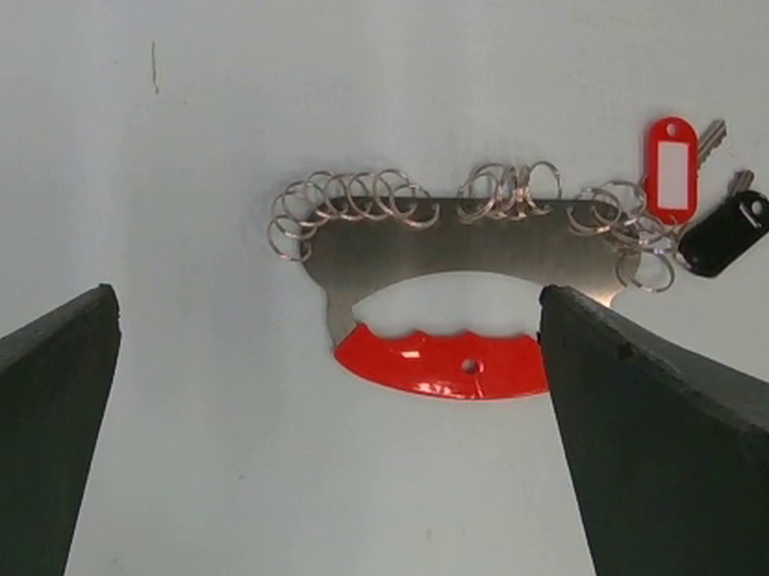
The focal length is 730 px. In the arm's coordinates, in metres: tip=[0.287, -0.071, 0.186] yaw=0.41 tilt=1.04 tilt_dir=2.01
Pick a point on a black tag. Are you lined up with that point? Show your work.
Black tag: pixel (738, 225)
Going straight down, the gripper lands at: (347, 322)
Offset right in the image ≈ 0.173 m
Offset up in the image ≈ 0.042 m
Image right, in the arm's axes = (cos(yaw), sin(yaw)) = (cos(0.41), sin(0.41)) = (0.917, 0.399)
Image up, in the arm's axes = (-sin(yaw), cos(yaw)) = (-0.399, 0.917)
Move = offset right × image right + offset up × image up = 0.173 × (0.917, 0.399) + 0.042 × (-0.399, 0.917) = (0.142, 0.108) m
Goal = tip + move = (0.287, -0.071) + (0.142, 0.108) = (0.429, 0.037) m
Length of the move = √(0.142² + 0.108²) = 0.178 m
Lined up (within 0.02 m)? 0.178 ≥ 0.02, so no
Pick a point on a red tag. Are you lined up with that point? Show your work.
Red tag: pixel (671, 143)
Going straight down, the gripper lands at: (347, 322)
Offset right in the image ≈ 0.146 m
Offset up in the image ≈ 0.078 m
Image right, in the arm's axes = (cos(yaw), sin(yaw)) = (cos(0.41), sin(0.41)) = (0.917, 0.399)
Image up, in the arm's axes = (-sin(yaw), cos(yaw)) = (-0.399, 0.917)
Move = offset right × image right + offset up × image up = 0.146 × (0.917, 0.399) + 0.078 × (-0.399, 0.917) = (0.103, 0.130) m
Goal = tip + move = (0.287, -0.071) + (0.103, 0.130) = (0.390, 0.059) m
Length of the move = √(0.103² + 0.130²) = 0.166 m
Lined up (within 0.02 m)? 0.166 ≥ 0.02, so no
